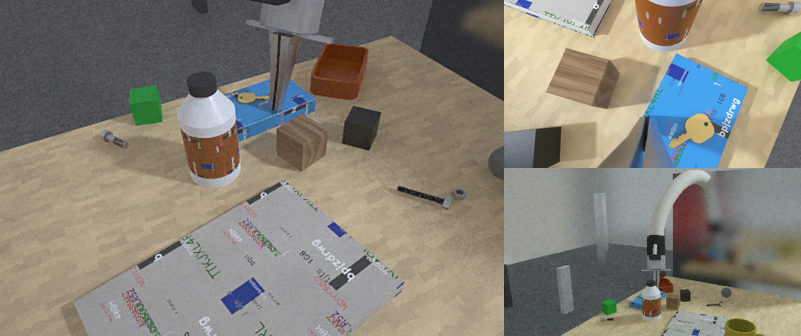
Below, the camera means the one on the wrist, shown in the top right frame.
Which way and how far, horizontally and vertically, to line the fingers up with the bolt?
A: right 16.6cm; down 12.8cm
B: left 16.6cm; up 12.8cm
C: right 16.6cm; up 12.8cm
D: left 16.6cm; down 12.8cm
C
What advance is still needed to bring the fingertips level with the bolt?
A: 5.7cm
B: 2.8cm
A
